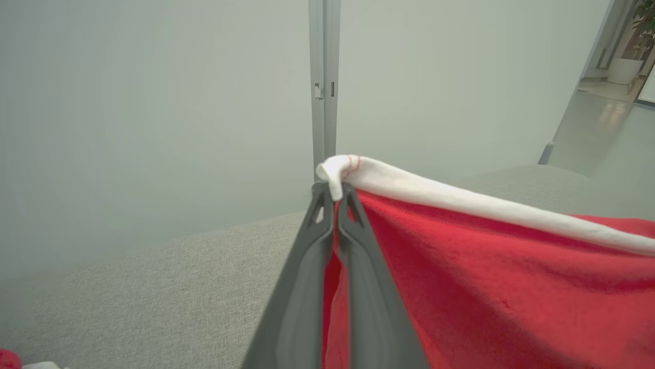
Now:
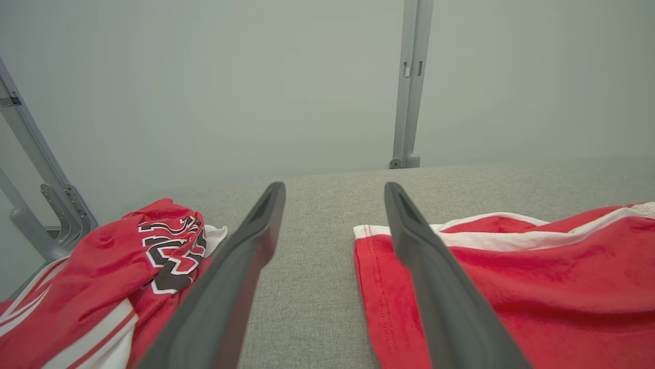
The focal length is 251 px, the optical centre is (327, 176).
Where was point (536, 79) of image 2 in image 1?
[440, 97]
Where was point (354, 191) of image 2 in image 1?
[263, 261]
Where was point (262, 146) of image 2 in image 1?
[155, 186]
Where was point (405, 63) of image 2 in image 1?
[317, 85]
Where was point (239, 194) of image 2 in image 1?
[102, 287]
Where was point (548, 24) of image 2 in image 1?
[447, 46]
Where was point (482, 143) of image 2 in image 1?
[398, 159]
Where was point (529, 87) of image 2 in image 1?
[434, 105]
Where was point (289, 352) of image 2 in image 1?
out of view
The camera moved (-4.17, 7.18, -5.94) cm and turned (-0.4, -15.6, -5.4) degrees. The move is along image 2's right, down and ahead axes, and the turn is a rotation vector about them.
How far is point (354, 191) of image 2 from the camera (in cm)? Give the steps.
Match in image 1: (263, 261)
Lens distortion: small
Corrected for the turn = (263, 261) rotated by (0.4, 15.6, 5.4) degrees = (325, 253)
Parallax in y = 253 - 191 = 62 px
Pixels from centre = 253 - 176 = 77 px
Depth = (focal length × move down - pixels from centre × move ahead) / parallax = (251 × 7.18 - 77 × (-5.94)) / 62 = (1802.18 - (-457.38)) / 62 = 2259.56 / 62 = 36.4 cm
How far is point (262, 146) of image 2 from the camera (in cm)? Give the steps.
Match in image 1: (155, 186)
Lens distortion: small
Corrected for the turn = (155, 186) rotated by (0.4, 15.6, 5.4) degrees = (241, 172)
Parallax in y = 172 - 146 = 26 px
Pixels from centre = 172 - 176 = -4 px
Depth = (focal length × move down - pixels from centre × move ahead) / parallax = (251 × 7.18 - (-4) × (-5.94)) / 26 = (1802.18 - 23.76) / 26 = 1778.42 / 26 = 68.4 cm
